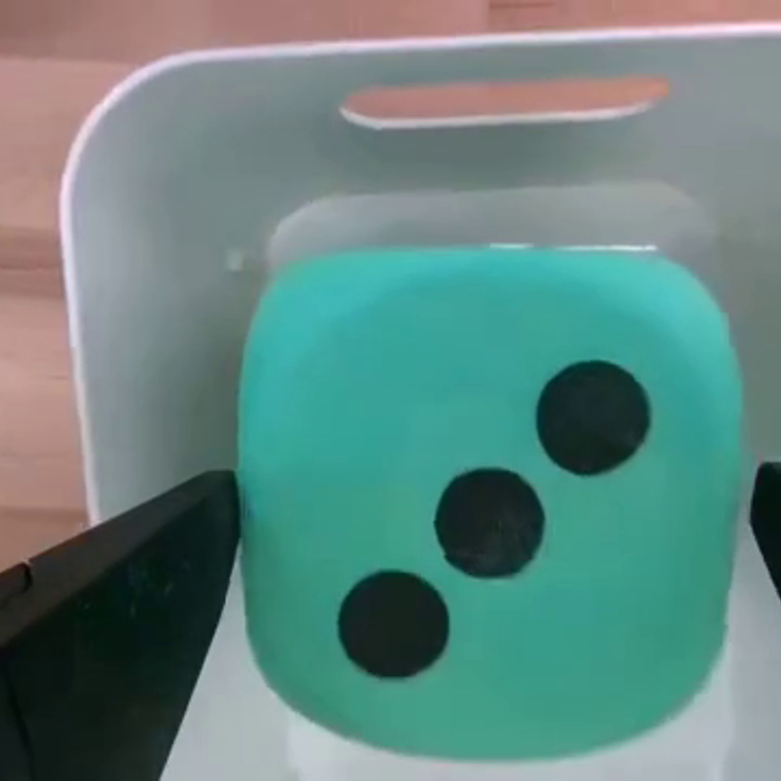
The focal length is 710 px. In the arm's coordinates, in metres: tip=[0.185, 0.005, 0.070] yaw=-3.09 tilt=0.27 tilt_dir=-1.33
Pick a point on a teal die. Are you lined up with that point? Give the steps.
Teal die: at (554, 495)
Going straight down, the gripper lands at: (516, 507)
Error right in the image ≈ 0.003 m
Error up in the image ≈ 0.007 m
Image right, in the arm's axes = (cos(yaw), sin(yaw)) = (cos(-3.09), sin(-3.09)) = (-0.999, -0.052)
Image up, in the arm's axes = (-sin(yaw), cos(yaw)) = (0.052, -0.999)
Move = error right · image right + error up · image up = 0.003 · (-0.999, -0.052) + 0.007 · (0.052, -0.999) = (-0.003, -0.007) m
Goal = tip + move = (0.185, 0.005) + (-0.003, -0.007) = (0.182, -0.002) m
Length of the move = √((-0.003)² + (-0.007)²) = 0.008 m
Lined up (within 0.02 m)? 0.008 < 0.02, so yes
